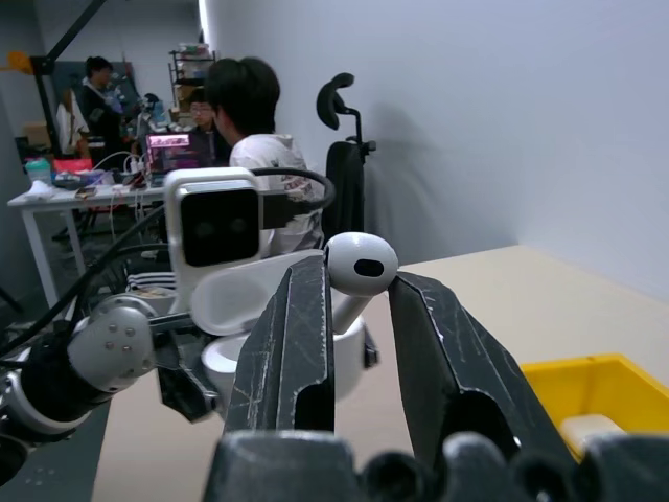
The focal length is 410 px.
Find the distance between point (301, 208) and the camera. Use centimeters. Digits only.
24.5
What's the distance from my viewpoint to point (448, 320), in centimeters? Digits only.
7.2
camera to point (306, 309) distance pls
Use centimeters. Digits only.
7.2
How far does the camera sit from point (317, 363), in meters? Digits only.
0.061
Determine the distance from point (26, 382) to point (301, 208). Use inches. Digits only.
8.4
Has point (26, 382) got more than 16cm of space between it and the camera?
yes
